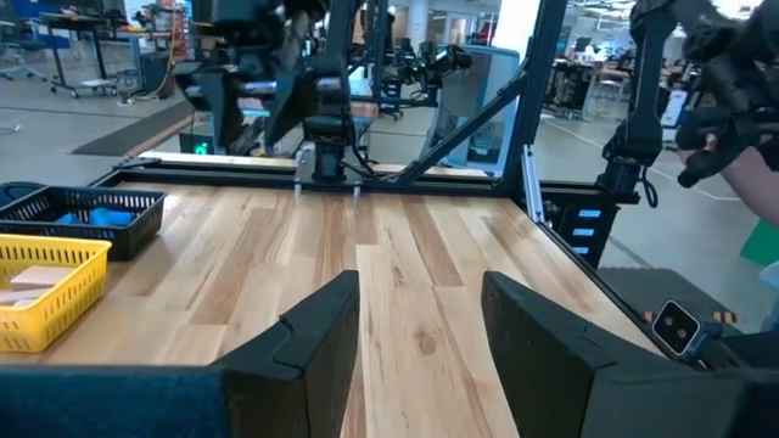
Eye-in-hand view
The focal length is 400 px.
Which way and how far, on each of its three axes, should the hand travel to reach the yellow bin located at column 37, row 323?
30.6 cm left, 13.4 cm down and 17.8 cm forward.

